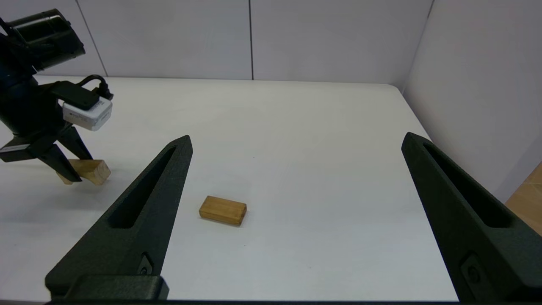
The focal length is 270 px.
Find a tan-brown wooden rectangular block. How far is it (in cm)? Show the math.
Location: (221, 210)
Endpoints: (201, 205), (244, 215)
Size in pixels = √((244 - 201)² + (215 - 205)²) = 44 px
True size ≈ 5.6 cm
Distance from the camera = focal length × true size / size in pixels = 270 × 5.6 / 44 = 34.4 cm
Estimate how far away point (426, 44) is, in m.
0.554
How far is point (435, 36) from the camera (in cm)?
51.9
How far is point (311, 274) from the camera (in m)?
0.292
